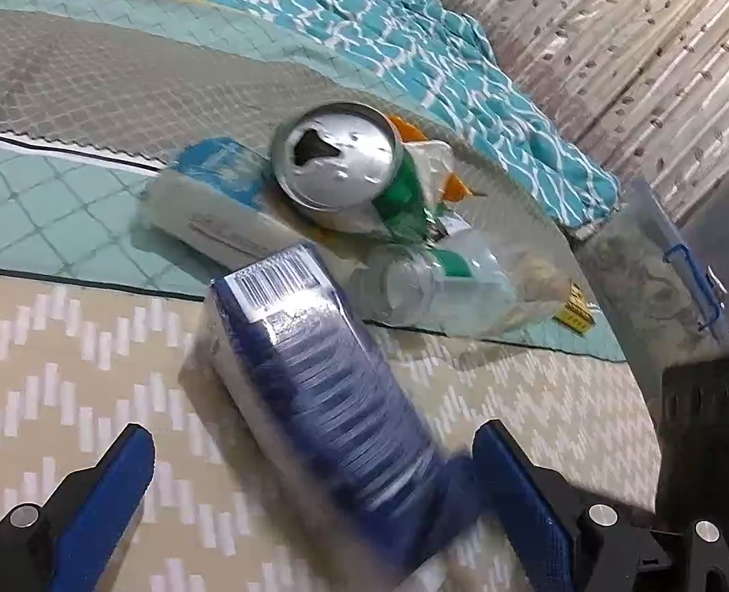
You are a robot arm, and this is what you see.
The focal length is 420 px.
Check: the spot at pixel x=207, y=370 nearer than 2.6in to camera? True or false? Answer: false
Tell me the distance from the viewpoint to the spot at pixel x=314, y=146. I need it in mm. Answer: approx. 179mm
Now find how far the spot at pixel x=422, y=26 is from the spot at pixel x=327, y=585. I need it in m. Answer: approx. 1.715m
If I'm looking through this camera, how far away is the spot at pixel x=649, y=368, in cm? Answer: approx. 64.4cm
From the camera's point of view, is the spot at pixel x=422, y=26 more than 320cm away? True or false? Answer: false
